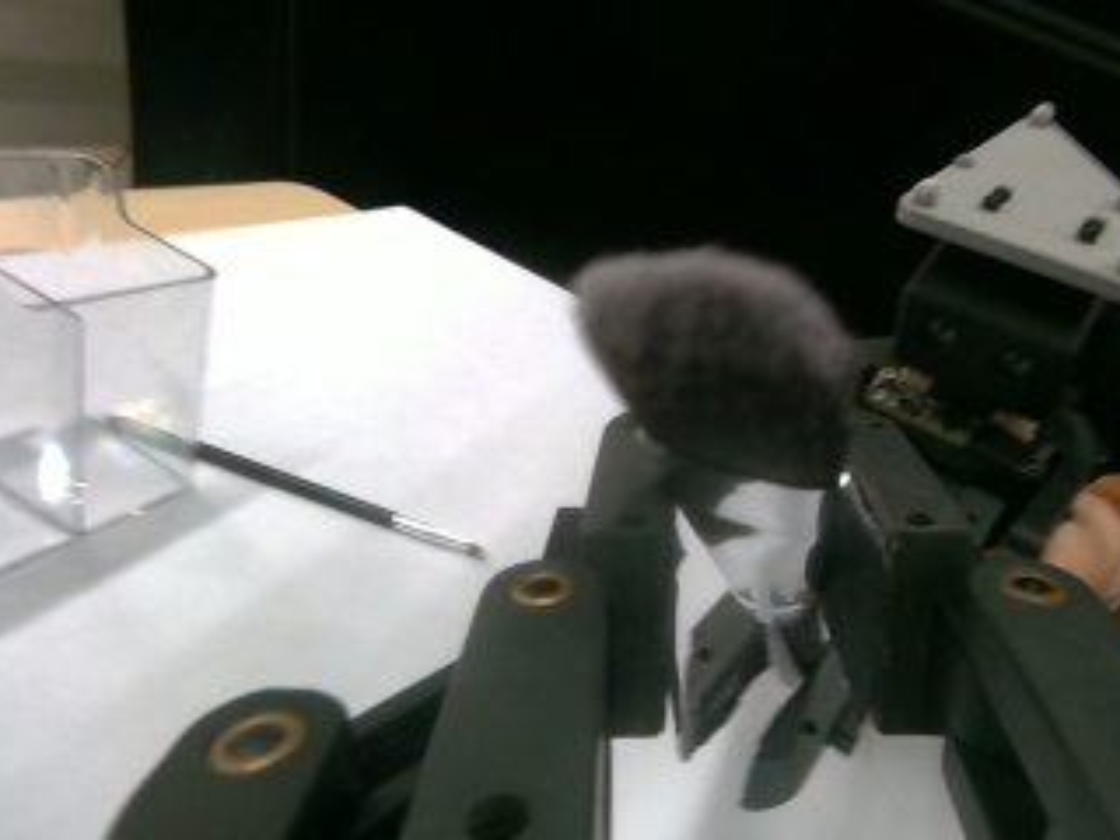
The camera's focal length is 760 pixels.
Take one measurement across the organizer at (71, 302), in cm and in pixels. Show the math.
Real span ~ 11.8 cm
Edge pixels: (71, 152), (71, 537)
Apparent span = 537 - 152 = 385 px
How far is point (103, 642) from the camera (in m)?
0.211
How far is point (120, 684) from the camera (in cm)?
20.3
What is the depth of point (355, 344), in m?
0.394
